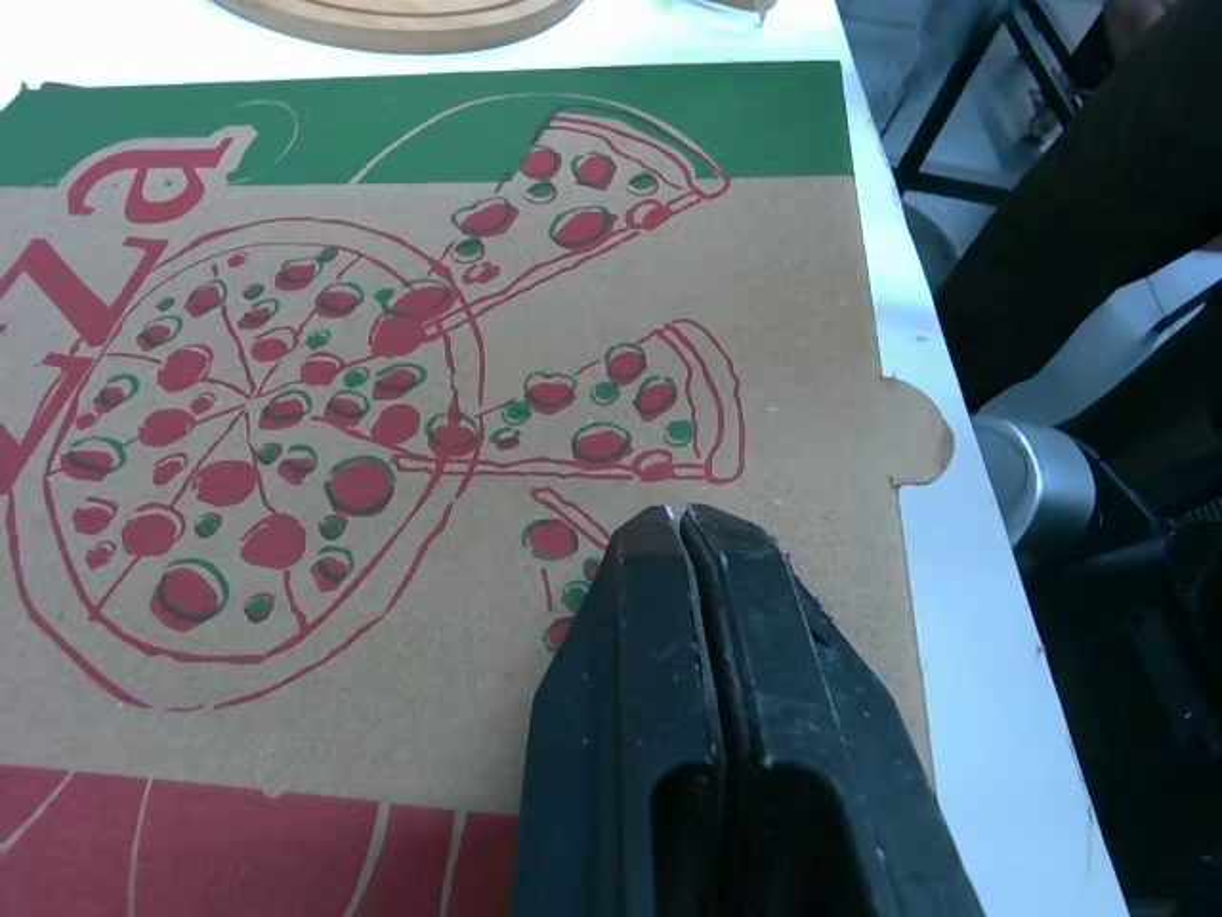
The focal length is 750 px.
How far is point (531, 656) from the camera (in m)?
0.097
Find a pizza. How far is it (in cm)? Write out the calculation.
Pixel: (222, 497)
Endpoints: (112, 688), (398, 242)
Apparent span = sqrt((398 - 112)^2 + (688 - 242)^2) = 530 px
Physical span: about 8.8 cm
Distance = focal length * physical span / apparent span = 750 * 8.8 / 530 = 12.5 cm
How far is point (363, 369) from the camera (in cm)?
12.9
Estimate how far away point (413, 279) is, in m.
0.139
